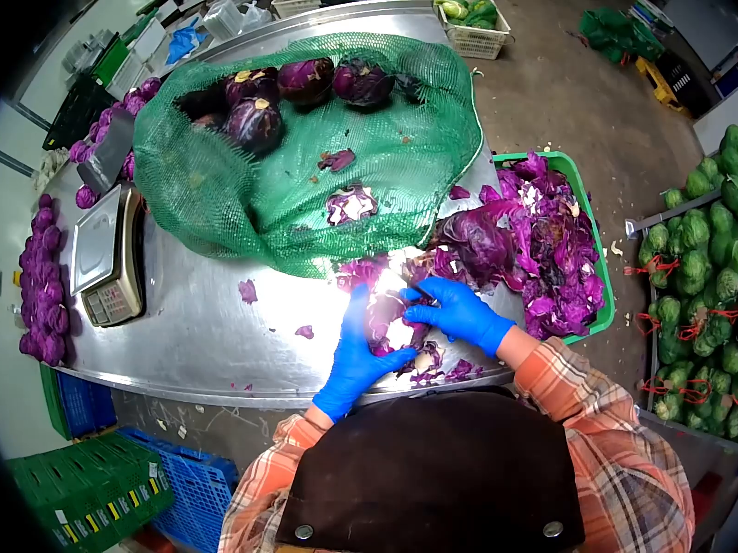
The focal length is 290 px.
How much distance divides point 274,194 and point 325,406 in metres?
0.403

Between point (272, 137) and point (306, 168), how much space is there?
10.3cm

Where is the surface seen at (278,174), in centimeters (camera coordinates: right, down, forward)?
(-18.7, -20.5, 53.3)

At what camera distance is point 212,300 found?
53.4 centimetres

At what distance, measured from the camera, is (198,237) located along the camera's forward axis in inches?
16.05

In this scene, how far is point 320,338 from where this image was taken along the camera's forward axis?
0.505 m

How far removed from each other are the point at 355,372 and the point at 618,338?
57.23 inches

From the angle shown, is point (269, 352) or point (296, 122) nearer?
point (269, 352)

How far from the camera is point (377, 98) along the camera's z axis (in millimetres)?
496

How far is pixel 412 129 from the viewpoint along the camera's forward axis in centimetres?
52.2

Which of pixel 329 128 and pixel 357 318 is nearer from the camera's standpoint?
pixel 357 318

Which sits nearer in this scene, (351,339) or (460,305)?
(460,305)

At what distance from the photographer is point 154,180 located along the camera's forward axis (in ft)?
1.260

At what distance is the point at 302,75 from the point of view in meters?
0.448

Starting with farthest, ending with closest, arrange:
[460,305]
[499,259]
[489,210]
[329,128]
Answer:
[329,128]
[489,210]
[499,259]
[460,305]

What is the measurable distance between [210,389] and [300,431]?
31.0 cm

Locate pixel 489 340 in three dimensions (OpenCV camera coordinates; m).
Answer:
(0.145, 0.078, 0.317)

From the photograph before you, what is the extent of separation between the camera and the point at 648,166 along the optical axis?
112.1 cm

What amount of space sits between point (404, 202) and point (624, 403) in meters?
0.475

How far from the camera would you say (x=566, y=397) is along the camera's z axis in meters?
0.250

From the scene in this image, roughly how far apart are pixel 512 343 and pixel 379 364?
0.169 metres

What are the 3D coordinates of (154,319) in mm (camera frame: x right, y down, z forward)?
(-527, 103, 542)

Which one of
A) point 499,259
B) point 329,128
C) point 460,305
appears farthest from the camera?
point 329,128
